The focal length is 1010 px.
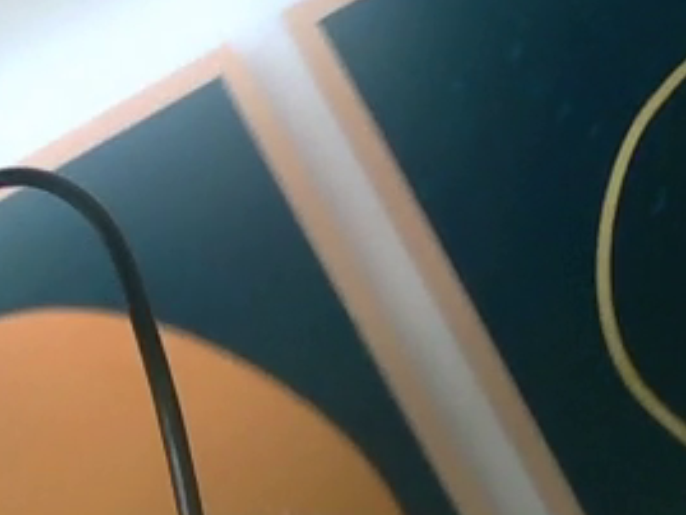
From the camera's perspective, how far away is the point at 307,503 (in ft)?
1.364

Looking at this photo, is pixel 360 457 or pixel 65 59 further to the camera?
pixel 360 457

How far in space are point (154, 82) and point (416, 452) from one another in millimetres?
180

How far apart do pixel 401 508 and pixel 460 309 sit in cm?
8.4

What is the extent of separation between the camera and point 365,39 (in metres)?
0.390

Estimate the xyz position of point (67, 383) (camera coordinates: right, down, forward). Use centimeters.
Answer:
(-11.3, 5.2, 40.6)

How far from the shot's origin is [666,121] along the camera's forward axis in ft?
1.304

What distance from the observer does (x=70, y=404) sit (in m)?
0.407

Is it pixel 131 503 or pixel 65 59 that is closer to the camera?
pixel 65 59

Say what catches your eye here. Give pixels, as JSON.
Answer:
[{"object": "thin dark cable", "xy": [144, 330]}]

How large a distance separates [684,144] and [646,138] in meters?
0.014

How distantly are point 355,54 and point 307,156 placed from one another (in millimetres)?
43

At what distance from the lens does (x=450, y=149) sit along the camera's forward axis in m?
0.397

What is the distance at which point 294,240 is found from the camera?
400mm

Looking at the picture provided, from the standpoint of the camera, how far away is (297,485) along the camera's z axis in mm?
414

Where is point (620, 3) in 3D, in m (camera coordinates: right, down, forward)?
(0.102, -0.095, 0.391)

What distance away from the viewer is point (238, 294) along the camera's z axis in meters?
0.403
